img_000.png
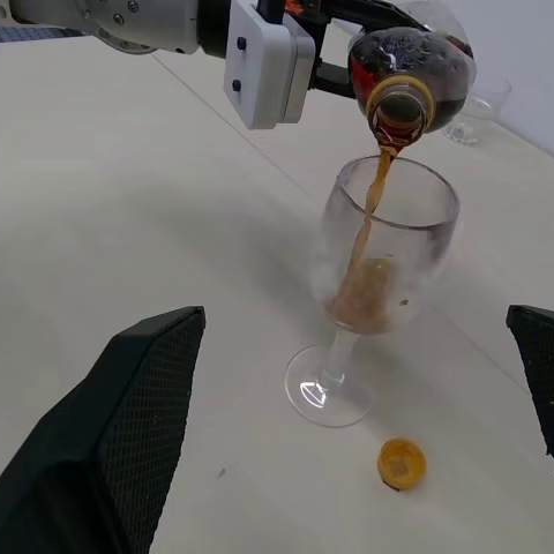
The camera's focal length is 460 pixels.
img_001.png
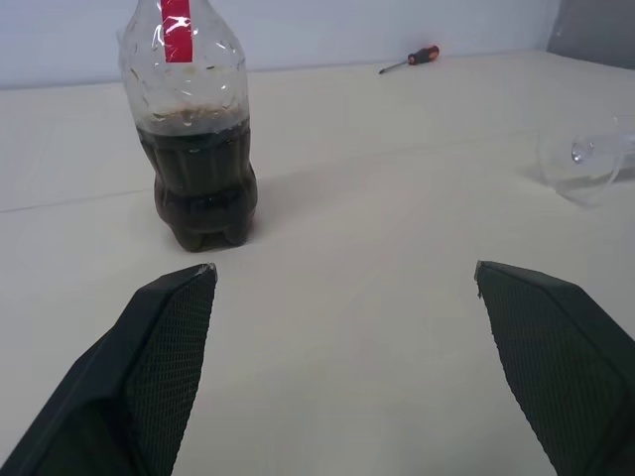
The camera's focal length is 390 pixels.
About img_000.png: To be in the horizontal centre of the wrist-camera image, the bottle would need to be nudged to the left.
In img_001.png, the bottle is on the left.
